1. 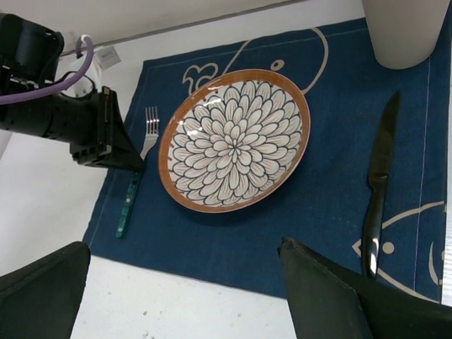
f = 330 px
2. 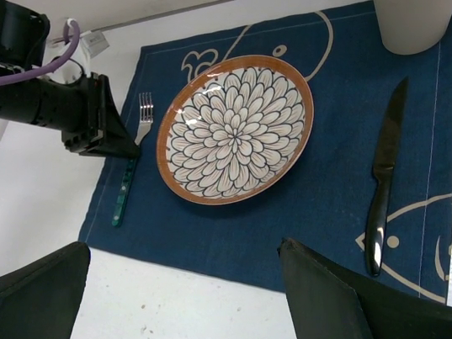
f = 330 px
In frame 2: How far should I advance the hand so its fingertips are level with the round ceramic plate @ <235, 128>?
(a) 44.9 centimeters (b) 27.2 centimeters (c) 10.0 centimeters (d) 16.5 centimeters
(b) 27.2 centimeters
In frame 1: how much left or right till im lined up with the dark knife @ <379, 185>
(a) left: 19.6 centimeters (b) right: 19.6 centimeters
(b) right: 19.6 centimeters
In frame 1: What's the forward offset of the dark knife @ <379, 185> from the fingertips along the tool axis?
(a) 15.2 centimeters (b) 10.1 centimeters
(a) 15.2 centimeters
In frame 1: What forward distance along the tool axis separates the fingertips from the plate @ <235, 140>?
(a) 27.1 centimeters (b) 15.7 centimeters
(a) 27.1 centimeters
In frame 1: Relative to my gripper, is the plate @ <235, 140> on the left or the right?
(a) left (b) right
(b) right
